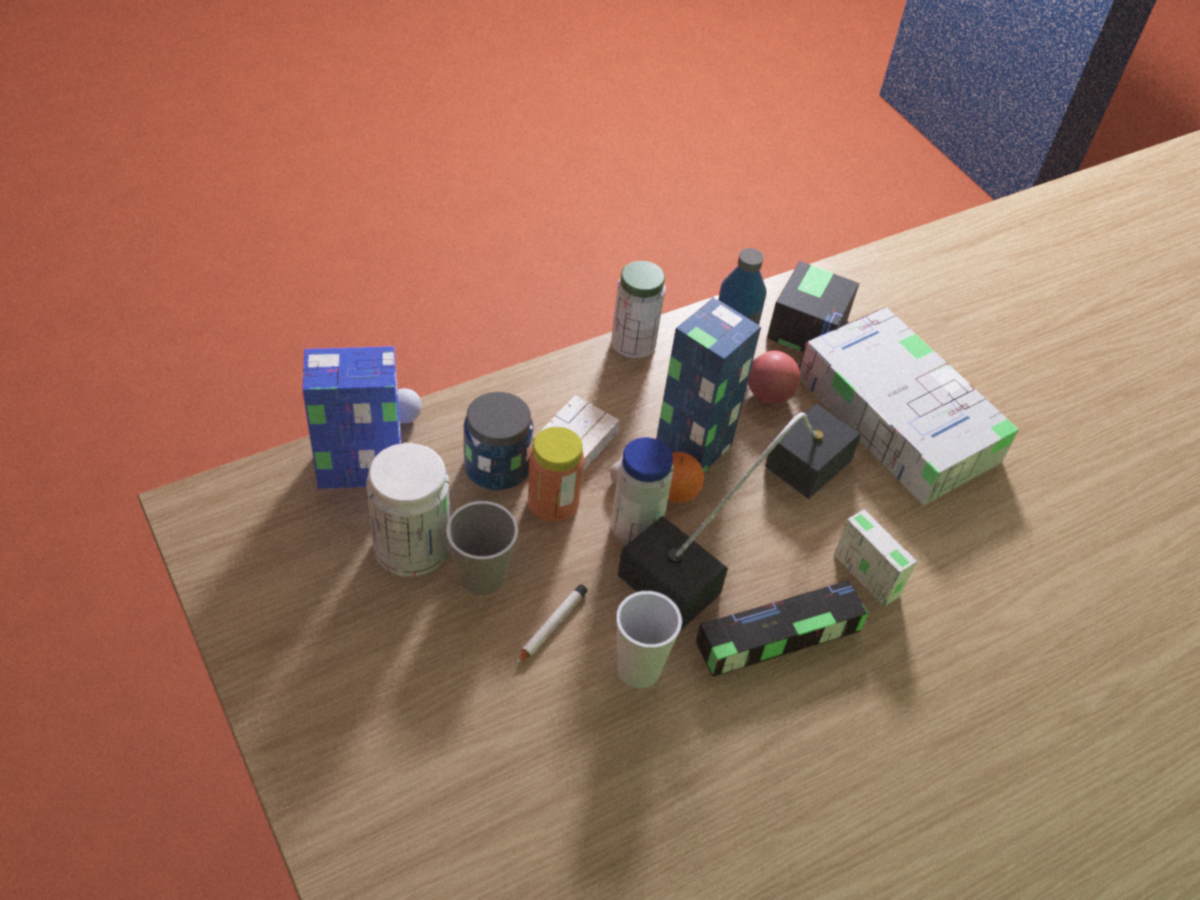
Q1. the camera and the cup located at x=645, y=627 more than 0.8 m apart?
A1. yes

Q2. Is the point at x=556, y=449 nearer to the camera than the box located at x=811, y=306, or the other way round?
A2. the point at x=556, y=449

Q3. Check which of the point at x=485, y=854 and the jar located at x=555, y=473 is farther from the camera.
A3. the jar located at x=555, y=473

